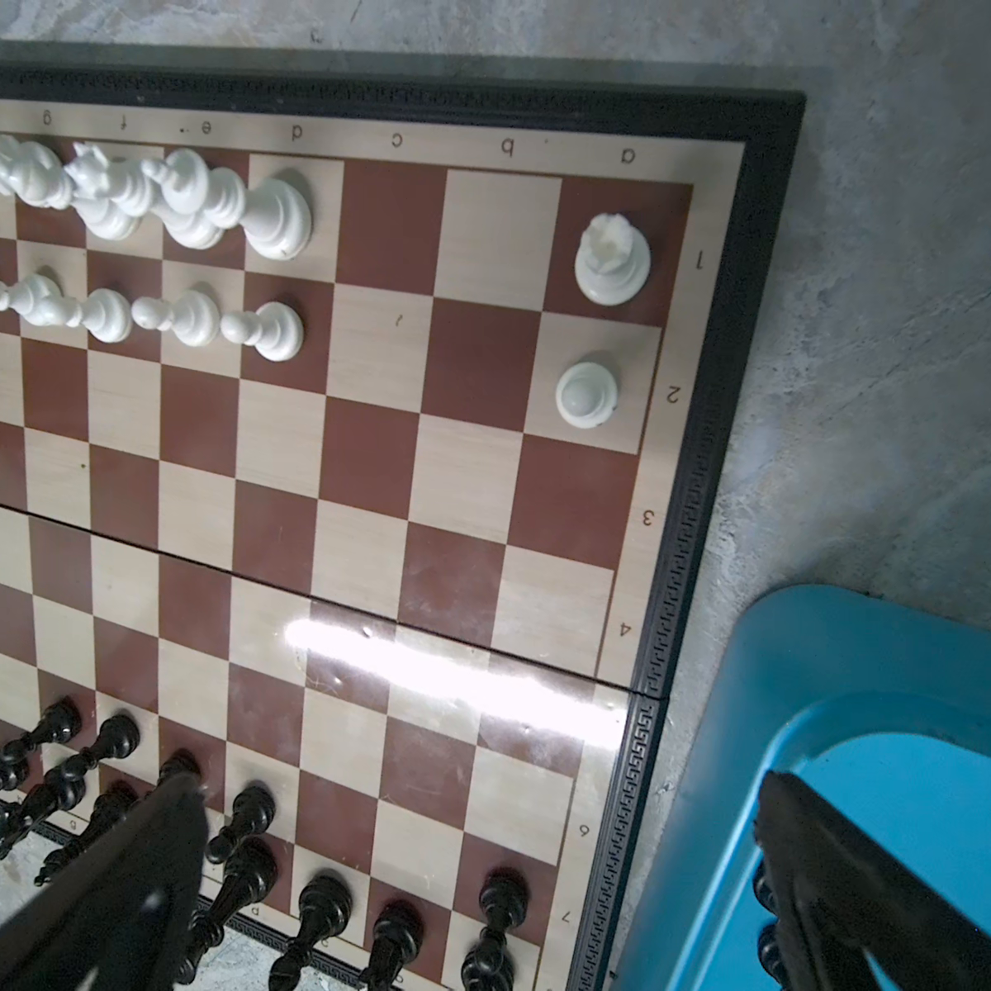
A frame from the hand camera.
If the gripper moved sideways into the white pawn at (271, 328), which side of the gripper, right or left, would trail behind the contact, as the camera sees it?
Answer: right
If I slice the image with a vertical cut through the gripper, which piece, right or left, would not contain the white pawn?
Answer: right
